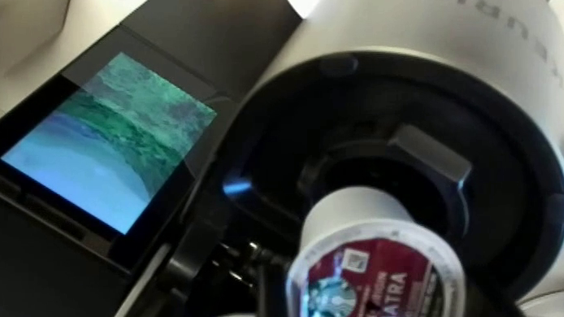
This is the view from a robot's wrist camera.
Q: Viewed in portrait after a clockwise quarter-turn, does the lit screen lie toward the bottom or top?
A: Top.
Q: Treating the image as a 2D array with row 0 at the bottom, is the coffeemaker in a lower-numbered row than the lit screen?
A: No.
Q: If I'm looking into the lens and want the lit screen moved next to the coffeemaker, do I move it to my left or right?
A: Left.
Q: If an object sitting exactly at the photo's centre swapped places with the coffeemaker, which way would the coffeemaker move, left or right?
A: Left.
